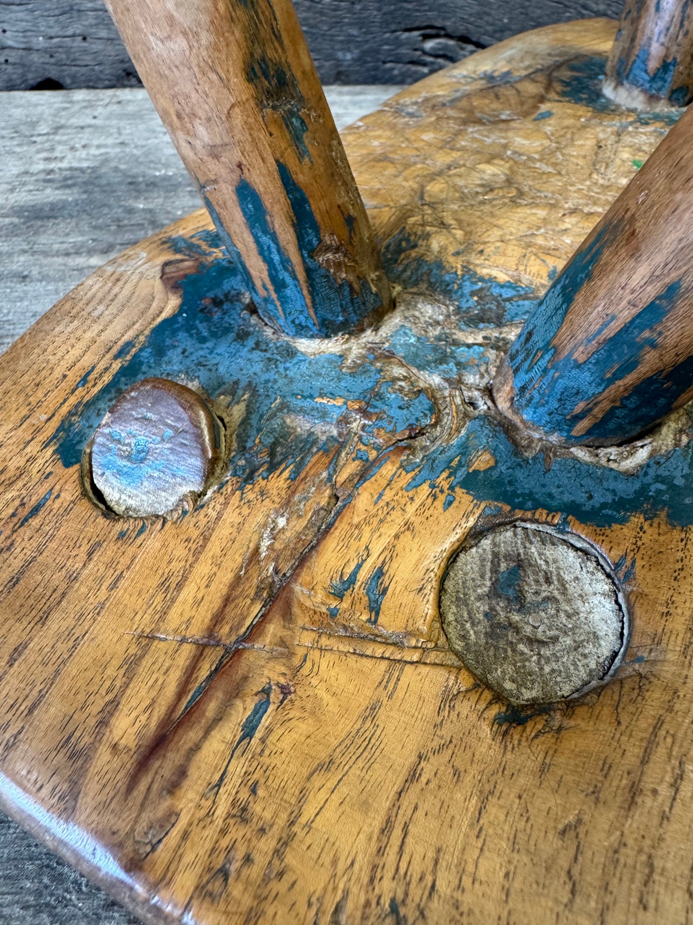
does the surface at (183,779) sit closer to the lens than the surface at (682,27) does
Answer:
yep
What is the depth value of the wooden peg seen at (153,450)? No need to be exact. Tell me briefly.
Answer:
That's 17 cm.
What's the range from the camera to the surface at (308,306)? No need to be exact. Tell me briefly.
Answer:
Roughly 18 cm.
